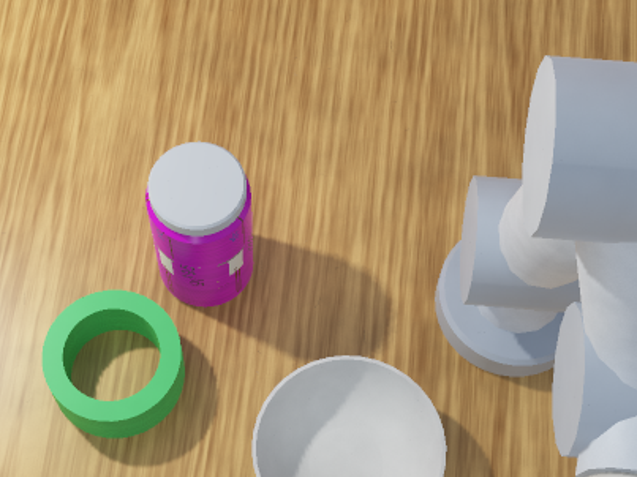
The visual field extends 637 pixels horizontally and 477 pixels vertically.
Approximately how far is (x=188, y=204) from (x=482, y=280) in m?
0.220

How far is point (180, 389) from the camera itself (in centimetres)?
103.3

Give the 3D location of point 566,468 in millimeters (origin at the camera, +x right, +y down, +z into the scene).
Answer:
(197, 182, 1025)

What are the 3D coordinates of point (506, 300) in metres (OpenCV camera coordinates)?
(0.137, 0.046, 0.945)

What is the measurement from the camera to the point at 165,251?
3.237ft

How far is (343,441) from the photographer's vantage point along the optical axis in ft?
3.357

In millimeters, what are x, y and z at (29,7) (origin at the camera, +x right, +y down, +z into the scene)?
(-267, -214, 1187)

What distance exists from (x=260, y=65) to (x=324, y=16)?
80 mm

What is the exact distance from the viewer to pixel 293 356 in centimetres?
105.5

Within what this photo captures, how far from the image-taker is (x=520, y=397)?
1048 millimetres

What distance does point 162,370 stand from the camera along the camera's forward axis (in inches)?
39.23

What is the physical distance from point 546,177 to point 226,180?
34.6cm

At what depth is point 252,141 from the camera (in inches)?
44.75

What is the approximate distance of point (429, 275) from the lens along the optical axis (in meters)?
1.089

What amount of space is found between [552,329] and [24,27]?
0.547m

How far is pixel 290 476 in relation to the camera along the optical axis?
1.004 m
